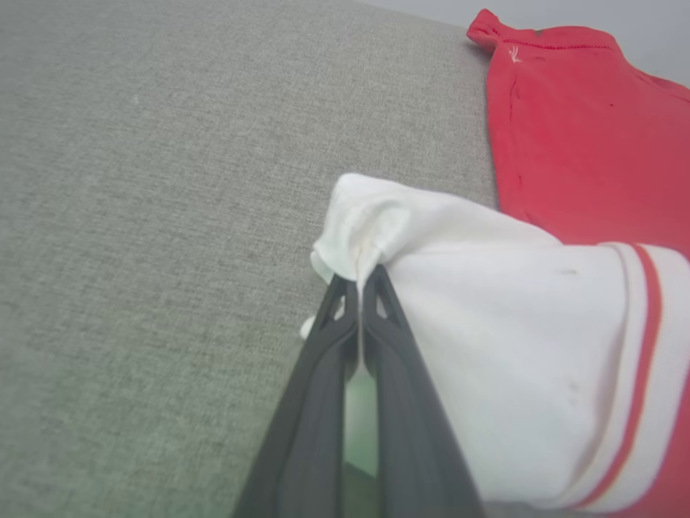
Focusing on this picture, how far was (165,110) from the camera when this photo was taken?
168mm

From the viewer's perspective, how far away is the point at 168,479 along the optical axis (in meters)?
0.095

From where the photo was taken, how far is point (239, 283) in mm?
123

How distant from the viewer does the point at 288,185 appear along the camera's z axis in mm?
148

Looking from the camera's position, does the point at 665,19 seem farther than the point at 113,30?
Yes

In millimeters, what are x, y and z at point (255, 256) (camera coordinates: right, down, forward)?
(-32, -1, 128)

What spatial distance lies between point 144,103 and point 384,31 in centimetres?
18.0

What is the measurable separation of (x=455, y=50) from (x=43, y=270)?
272 mm

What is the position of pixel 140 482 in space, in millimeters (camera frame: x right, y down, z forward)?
(-53, 58, 94)

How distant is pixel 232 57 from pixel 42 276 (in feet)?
0.503

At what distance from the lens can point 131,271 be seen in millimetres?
122

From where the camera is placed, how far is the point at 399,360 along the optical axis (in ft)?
0.236

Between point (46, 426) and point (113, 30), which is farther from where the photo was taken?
point (113, 30)

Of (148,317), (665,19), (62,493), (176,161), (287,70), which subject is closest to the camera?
(62,493)

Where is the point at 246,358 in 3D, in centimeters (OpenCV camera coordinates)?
(-3.0, 3.0, 11.0)

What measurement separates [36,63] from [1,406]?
18.3 centimetres

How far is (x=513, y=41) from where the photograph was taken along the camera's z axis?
24.2cm

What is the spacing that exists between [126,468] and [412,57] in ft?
0.844

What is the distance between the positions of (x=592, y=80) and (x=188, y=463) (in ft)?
1.001

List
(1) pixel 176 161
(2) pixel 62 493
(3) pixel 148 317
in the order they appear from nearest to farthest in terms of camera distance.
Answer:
(2) pixel 62 493 < (3) pixel 148 317 < (1) pixel 176 161

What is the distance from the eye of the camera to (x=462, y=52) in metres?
0.248

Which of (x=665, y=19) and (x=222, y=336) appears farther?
(x=665, y=19)

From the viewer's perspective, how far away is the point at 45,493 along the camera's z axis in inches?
3.57
